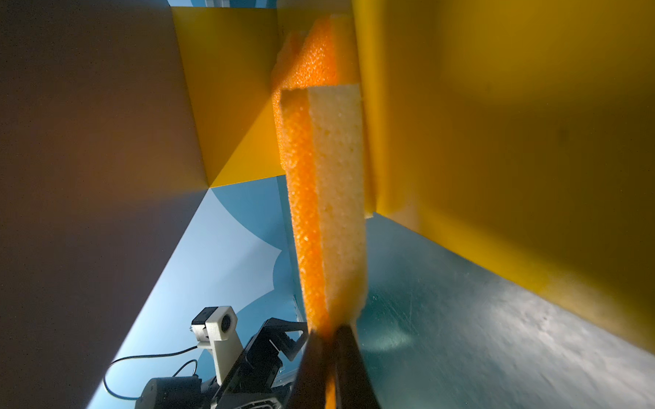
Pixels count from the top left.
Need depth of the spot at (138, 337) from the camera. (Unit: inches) 29.2
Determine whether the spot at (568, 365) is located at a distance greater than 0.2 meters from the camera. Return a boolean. False
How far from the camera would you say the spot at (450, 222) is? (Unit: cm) 10.2
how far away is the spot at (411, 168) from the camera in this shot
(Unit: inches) 4.6
